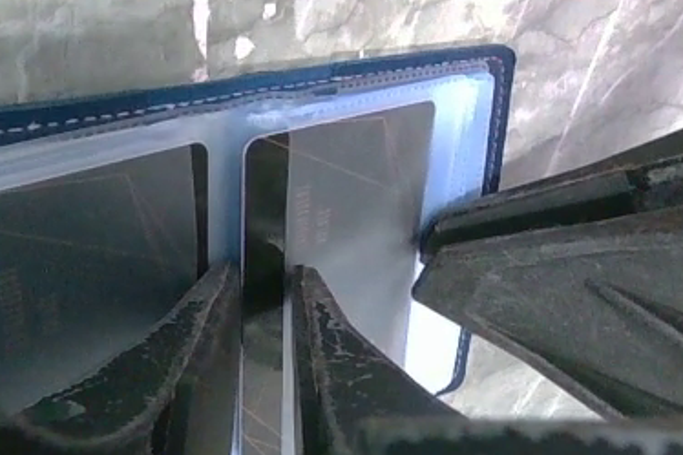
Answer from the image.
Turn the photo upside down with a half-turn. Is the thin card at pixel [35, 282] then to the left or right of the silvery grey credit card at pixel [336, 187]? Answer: right
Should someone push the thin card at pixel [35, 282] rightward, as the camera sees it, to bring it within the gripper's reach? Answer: yes
